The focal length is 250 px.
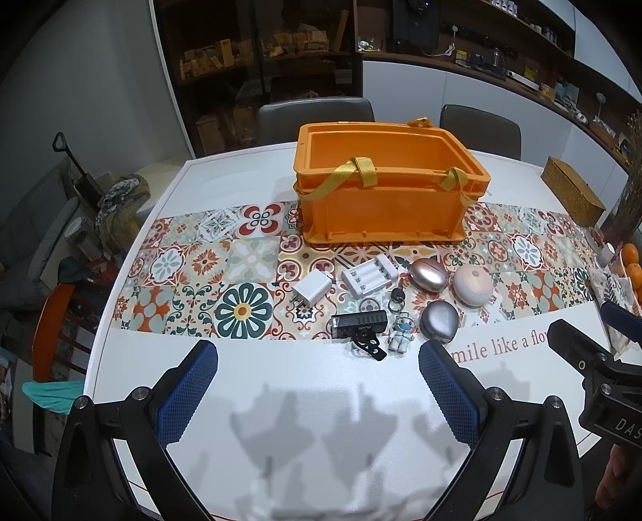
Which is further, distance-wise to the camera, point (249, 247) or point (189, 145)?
point (189, 145)

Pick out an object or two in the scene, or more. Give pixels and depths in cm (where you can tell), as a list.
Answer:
- round peach-coloured dome [473, 285]: 31.4 cm
- red chair [48, 320]
- rose-gold egg-shaped case [428, 273]: 33.5 cm
- white ribbed battery charger [369, 275]: 36.7 cm
- grey teardrop-shaped case [439, 322]: 29.4 cm
- small astronaut figurine keyring [400, 334]

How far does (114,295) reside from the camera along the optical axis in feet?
1.243

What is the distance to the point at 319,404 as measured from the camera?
0.889ft

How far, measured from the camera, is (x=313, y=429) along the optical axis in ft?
0.830

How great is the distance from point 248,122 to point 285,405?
1.269 metres

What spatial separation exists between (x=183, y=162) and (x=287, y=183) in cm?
112.9

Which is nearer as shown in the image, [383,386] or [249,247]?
[383,386]

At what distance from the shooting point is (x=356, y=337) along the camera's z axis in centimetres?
30.1

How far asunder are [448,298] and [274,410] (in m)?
0.295

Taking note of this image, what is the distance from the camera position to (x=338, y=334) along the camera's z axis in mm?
309

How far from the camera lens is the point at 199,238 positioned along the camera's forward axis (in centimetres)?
45.3

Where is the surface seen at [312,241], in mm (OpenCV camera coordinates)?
(-9, -51, 402)

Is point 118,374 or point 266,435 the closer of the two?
point 266,435

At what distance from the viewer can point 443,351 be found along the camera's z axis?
0.307 ft

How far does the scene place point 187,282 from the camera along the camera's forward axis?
390mm

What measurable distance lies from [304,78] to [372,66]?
53.5cm

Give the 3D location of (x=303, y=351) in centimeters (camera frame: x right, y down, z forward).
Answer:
(-1.9, 10.4, 31.3)
